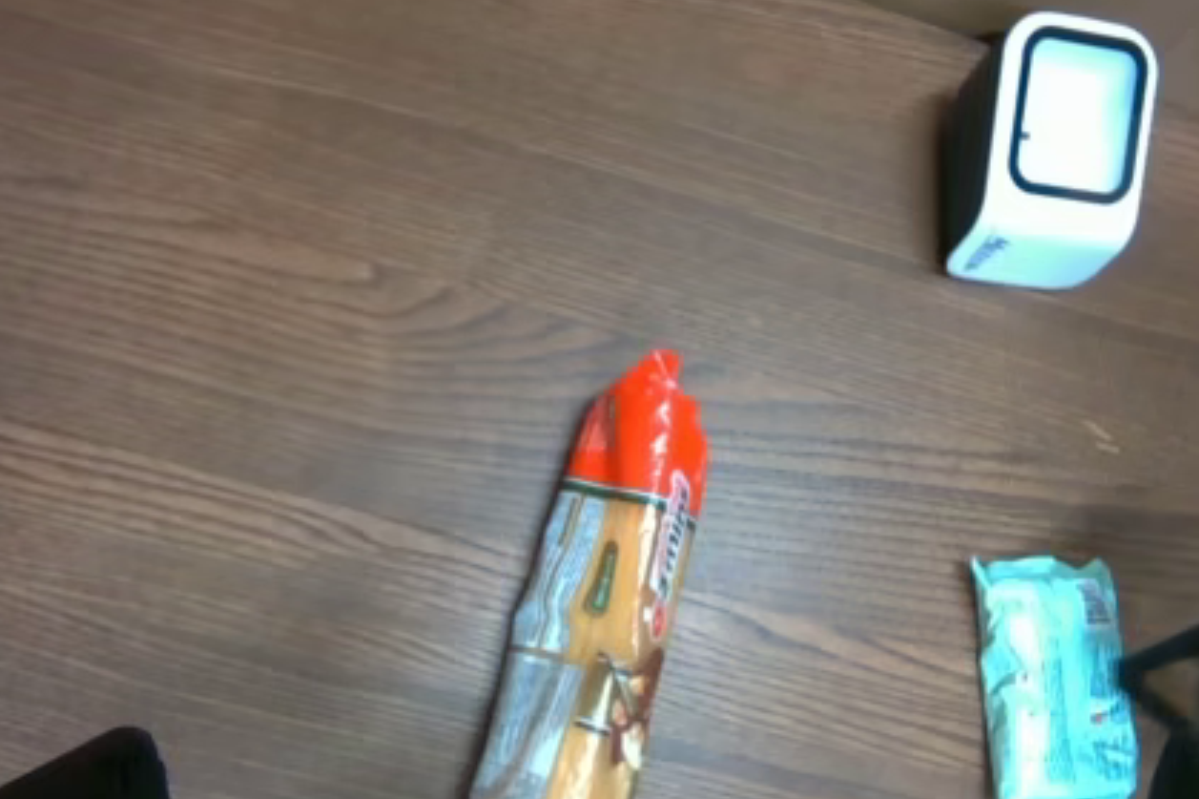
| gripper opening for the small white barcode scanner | 4 in. |
